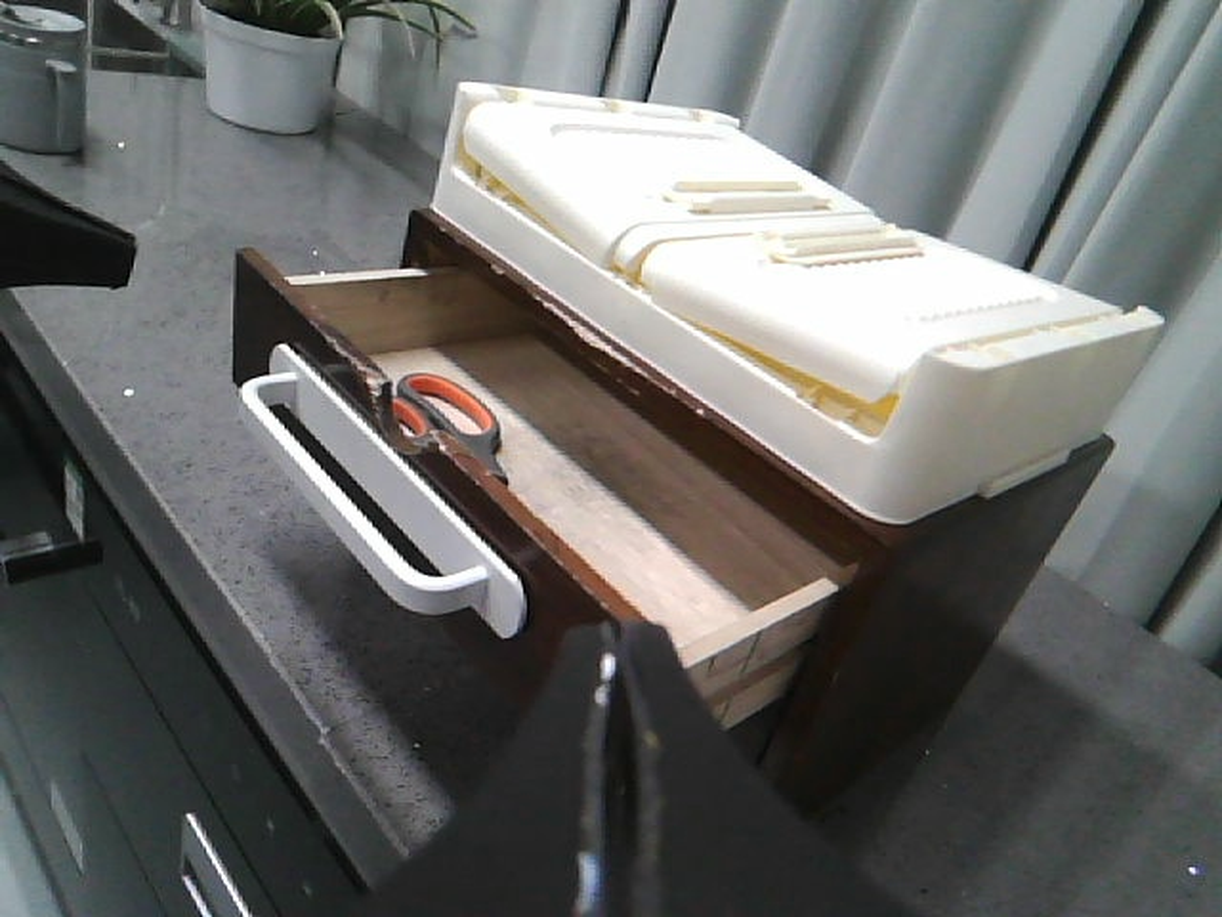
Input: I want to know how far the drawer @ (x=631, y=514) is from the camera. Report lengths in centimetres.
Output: 48.5 cm.
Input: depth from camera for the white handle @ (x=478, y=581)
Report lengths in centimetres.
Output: 34.7 cm.
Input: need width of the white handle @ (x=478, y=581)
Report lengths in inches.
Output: 1.5 in.
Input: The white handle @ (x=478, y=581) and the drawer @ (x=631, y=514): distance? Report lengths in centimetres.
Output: 15.1 cm.
